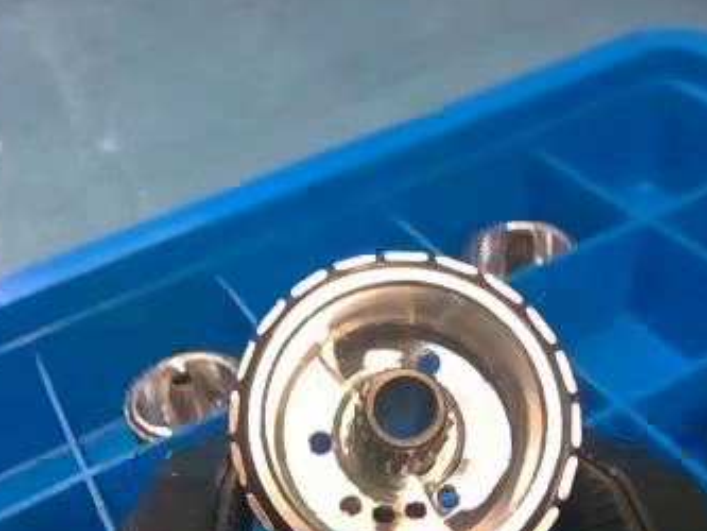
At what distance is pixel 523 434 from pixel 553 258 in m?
0.149

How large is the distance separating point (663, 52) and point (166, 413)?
18.9cm

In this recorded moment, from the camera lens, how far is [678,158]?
0.925ft

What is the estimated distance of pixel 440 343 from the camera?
0.092 m

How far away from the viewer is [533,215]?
0.904 feet

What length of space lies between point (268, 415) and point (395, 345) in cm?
1.6

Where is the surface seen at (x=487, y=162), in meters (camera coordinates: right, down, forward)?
(0.040, -0.031, 0.263)

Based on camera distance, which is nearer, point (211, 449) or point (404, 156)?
point (211, 449)

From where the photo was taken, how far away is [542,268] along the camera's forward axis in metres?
0.226

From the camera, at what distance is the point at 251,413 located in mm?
86

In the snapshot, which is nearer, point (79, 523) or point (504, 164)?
point (79, 523)

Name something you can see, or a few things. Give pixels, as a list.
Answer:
- metal roller (404, 421)

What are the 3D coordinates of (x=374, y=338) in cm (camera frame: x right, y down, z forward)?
(0.2, 0.8, 9.1)

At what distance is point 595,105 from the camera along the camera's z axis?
0.276 meters

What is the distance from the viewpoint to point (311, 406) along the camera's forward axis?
0.289ft

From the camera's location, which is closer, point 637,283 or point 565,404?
point 565,404

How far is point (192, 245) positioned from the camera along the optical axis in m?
0.220
